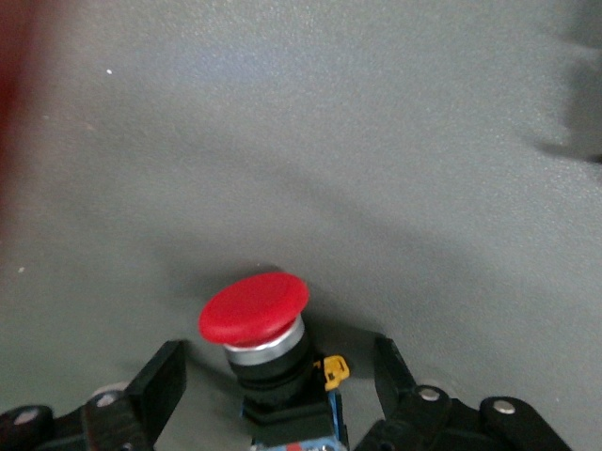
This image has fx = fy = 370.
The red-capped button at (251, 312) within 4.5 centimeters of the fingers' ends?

No

